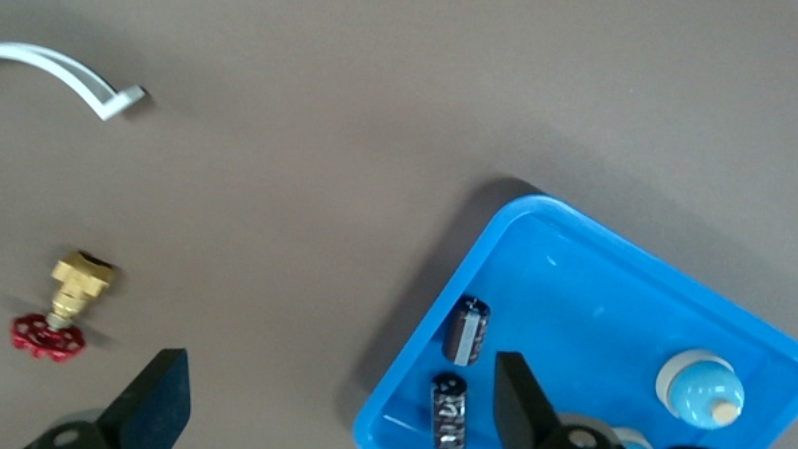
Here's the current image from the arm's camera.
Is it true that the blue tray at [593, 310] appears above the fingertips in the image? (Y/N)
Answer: Y.
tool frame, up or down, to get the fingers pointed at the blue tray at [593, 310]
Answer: down
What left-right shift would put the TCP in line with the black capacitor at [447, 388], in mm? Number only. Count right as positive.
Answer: 70
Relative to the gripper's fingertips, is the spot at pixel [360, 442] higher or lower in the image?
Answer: Lower.
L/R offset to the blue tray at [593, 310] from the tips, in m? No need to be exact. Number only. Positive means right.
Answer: 0.19
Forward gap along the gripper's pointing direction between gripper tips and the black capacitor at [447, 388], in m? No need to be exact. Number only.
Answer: 0.25
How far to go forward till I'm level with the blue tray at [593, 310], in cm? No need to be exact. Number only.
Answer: 26
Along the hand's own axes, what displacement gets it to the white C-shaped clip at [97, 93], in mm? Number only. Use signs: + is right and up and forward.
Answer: (-175, 106, 191)
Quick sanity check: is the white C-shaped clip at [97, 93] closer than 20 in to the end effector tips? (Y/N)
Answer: Y.
